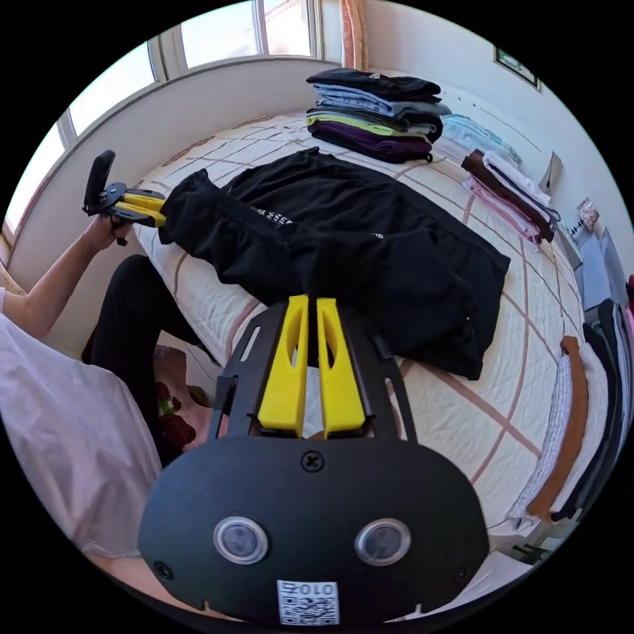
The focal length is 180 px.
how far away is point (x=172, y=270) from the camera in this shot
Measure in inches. 10.3 inches
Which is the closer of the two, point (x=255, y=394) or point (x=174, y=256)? point (x=255, y=394)
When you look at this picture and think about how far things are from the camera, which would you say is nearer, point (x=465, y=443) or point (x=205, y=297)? point (x=465, y=443)
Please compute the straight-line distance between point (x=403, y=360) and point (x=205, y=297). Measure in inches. 10.5 inches
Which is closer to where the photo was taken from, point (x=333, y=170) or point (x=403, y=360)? point (x=403, y=360)
